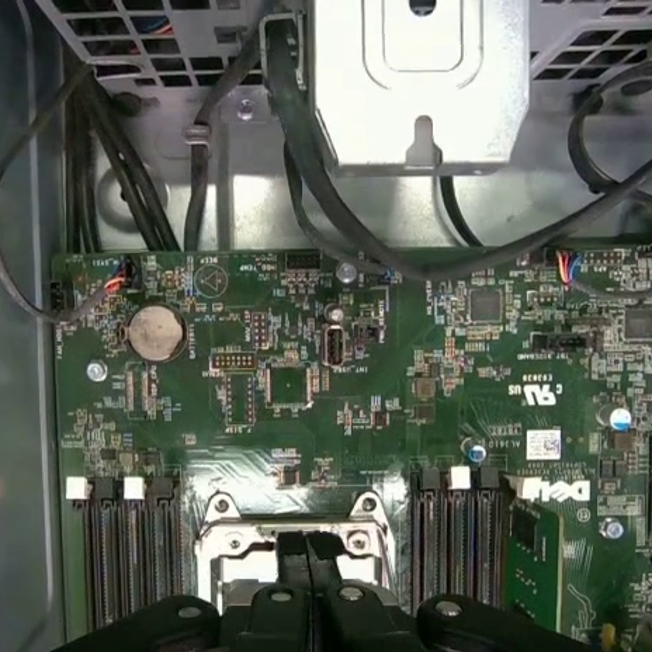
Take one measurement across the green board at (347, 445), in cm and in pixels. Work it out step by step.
True size ≈ 22.5 cm
Edges: (60, 443), (650, 448)
Size in pixels = √((650 - 60)² + (448 - 443)²) = 590 px
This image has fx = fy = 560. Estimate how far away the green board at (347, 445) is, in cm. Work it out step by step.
Distance = focal length · true size / size in pixels = 560 · 22.5 / 590 = 21.4 cm
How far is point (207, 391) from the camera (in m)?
0.211
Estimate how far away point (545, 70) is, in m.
0.200
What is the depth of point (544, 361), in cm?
20.9
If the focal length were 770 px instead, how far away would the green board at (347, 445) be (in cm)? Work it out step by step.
Distance = focal length · true size / size in pixels = 770 · 22.5 / 590 = 29.4 cm
